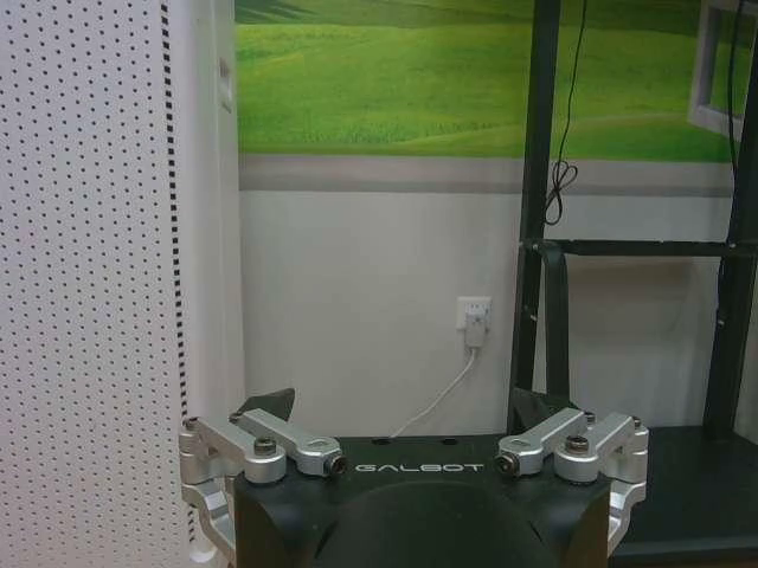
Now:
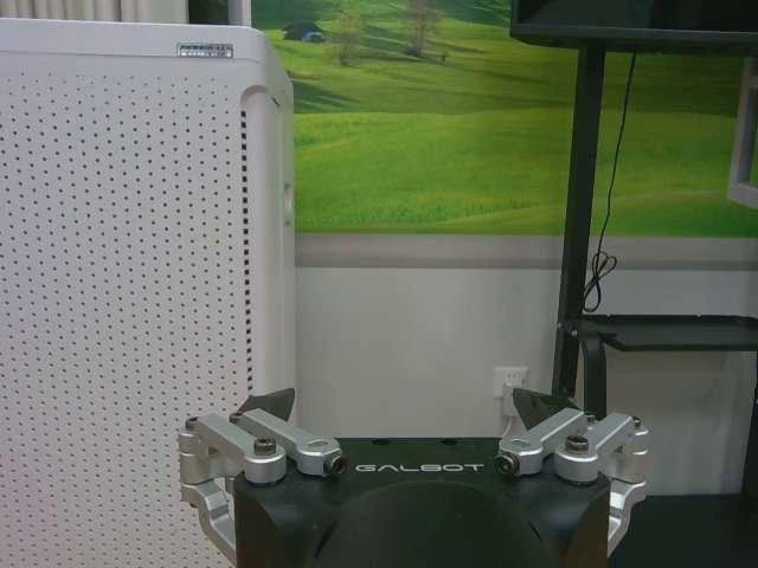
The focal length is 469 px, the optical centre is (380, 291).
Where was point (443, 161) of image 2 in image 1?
[401, 78]
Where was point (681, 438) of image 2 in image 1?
[646, 371]
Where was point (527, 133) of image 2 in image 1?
[487, 49]
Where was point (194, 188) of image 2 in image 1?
[106, 28]
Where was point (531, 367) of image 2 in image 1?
[494, 296]
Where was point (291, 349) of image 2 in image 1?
[234, 252]
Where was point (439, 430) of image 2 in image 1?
[401, 365]
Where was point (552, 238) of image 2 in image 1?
[513, 161]
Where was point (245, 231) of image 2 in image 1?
[167, 81]
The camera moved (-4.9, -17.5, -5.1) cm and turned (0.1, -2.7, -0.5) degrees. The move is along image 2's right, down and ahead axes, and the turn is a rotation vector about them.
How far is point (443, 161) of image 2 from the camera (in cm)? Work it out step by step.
In image 1: (401, 78)
Lens distortion: small
With the camera's turn undone = (401, 78) rotated by (-0.1, 2.7, 0.5) degrees = (425, 79)
Parallax in y = 79 - 161 = -82 px
Pixels from centre = 79 - 291 = -212 px
Depth = (focal length · move down - pixels from centre · move ahead) / parallax = (469 · (-17.5) - (-212) · (-5.1)) / (-82) = (-8207.5 - 1081.2) / (-82) = -9288.7 / (-82) = 113.3 cm
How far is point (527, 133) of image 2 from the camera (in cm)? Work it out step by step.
In image 1: (487, 49)
Lens distortion: small
With the camera's turn undone = (487, 49) rotated by (-0.1, 2.7, 0.5) degrees = (513, 48)
Parallax in y = 48 - 133 = -85 px
Pixels from centre = 48 - 291 = -243 px
Depth = (focal length · move down - pixels from centre · move ahead) / parallax = (469 · (-17.5) - (-243) · (-5.1)) / (-85) = (-8207.5 - 1239.3) / (-85) = -9446.8 / (-85) = 111.1 cm
